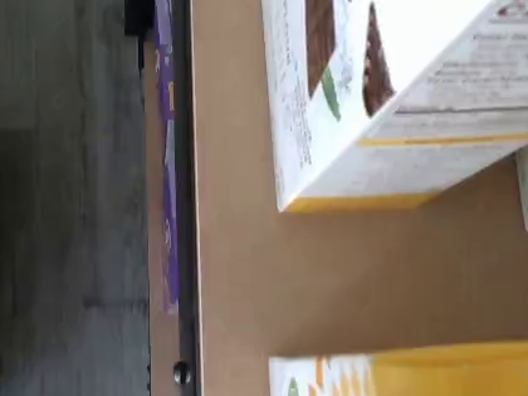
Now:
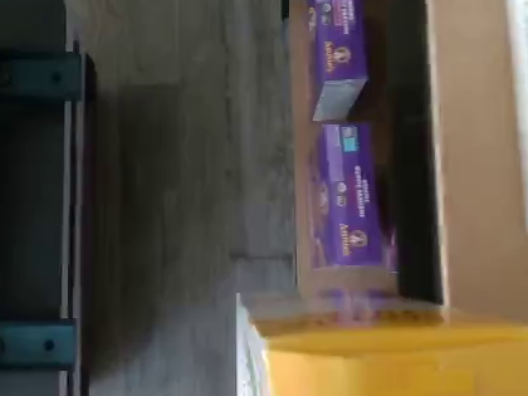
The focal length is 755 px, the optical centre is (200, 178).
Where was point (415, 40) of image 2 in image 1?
[183, 33]
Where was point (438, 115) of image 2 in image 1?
[195, 98]
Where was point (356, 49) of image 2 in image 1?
hidden
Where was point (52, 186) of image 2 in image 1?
out of view
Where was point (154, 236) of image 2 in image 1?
[3, 285]
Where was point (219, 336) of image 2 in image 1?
[70, 388]
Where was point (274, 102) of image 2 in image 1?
[131, 148]
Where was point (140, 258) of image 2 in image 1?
out of view
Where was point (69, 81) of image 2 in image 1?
out of view
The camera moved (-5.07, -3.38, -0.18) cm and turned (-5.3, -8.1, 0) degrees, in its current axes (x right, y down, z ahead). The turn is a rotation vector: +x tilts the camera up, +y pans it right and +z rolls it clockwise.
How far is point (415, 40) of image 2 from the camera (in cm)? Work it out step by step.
Same point in image 1: (183, 33)
Lens distortion: small
Corrected for the turn = (183, 33) rotated by (5.3, 8.1, 0) degrees = (291, -42)
Shift in x = 291 - 415 = -124 px
Pixels from centre = 291 - 200 = 91 px
Depth = (focal length × move right - pixels from centre × move ahead) / shift = (755 × (-5.07) - 91 × (-0.18)) / (-124) = (-3827.85 - (-16.38)) / (-124) = -3811.47 / (-124) = 30.7 cm
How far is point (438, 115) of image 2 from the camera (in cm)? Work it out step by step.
Same point in image 1: (195, 98)
Lens distortion: small
Corrected for the turn = (195, 98) rotated by (5.3, 8.1, 0) degrees = (303, 25)
Shift in x = 303 - 438 = -135 px
Pixels from centre = 303 - 200 = 103 px
Depth = (focal length × move right - pixels from centre × move ahead) / shift = (755 × (-5.07) - 103 × (-0.18)) / (-135) = (-3827.85 - (-18.54)) / (-135) = -3809.31 / (-135) = 28.2 cm
